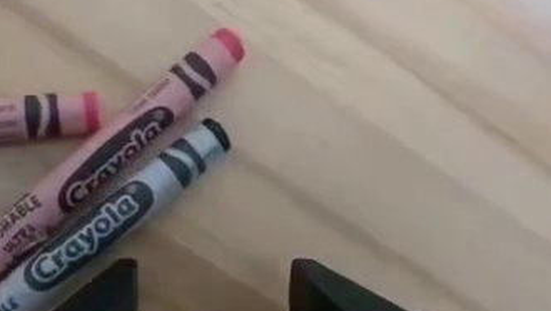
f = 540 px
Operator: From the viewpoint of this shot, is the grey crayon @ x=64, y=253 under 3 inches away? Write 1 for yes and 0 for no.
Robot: 0
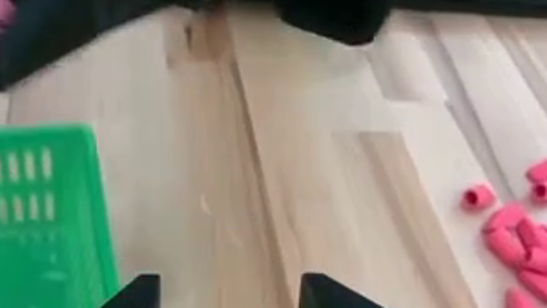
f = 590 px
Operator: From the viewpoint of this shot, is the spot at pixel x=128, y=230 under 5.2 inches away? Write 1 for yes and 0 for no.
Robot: 0
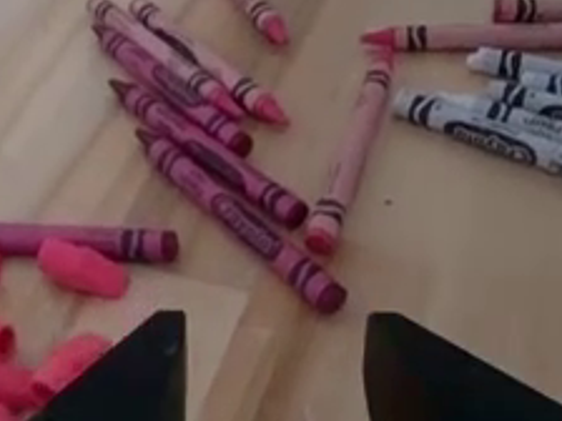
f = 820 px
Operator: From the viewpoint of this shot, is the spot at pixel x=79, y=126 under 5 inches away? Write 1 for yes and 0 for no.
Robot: 0
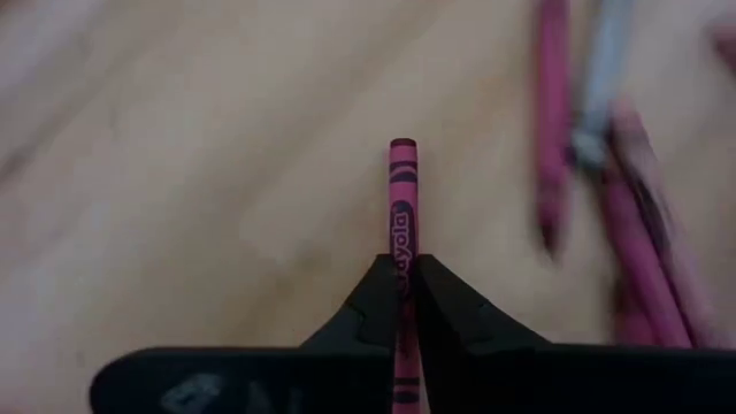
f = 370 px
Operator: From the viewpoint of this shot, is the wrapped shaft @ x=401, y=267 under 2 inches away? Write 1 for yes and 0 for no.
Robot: 0
